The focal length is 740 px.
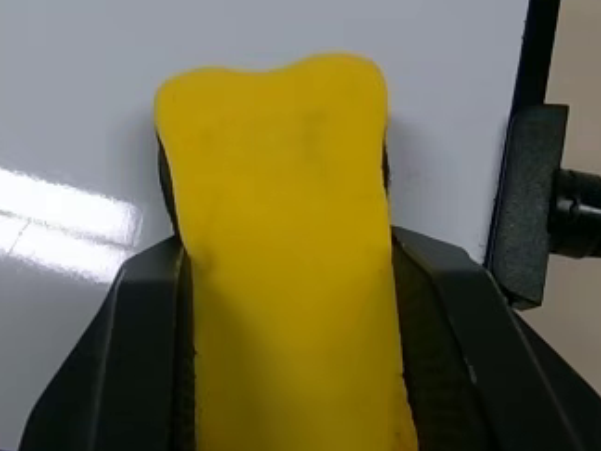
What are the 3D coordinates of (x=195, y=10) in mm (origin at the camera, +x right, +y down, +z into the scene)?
(-19, -39, 128)

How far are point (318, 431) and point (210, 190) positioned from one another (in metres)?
0.04

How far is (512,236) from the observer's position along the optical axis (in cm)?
11.8

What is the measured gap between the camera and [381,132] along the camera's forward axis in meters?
0.11

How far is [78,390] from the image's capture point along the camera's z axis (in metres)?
0.07

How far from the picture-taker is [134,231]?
0.12 m

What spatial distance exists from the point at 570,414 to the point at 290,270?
0.04 meters

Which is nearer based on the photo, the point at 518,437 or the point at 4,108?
the point at 518,437

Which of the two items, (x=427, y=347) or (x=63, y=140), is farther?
(x=63, y=140)

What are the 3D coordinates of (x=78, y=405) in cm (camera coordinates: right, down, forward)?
(-2.1, 1.7, 6.7)

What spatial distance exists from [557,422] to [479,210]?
0.187ft

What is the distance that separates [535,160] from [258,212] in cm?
4.8

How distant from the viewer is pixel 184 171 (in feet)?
0.33

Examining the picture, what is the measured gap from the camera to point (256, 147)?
4.08 inches

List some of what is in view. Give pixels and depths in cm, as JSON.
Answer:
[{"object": "eraser", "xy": [288, 327], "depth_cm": 9.4}]

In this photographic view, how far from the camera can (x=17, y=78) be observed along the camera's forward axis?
0.404ft

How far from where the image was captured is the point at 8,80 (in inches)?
4.84
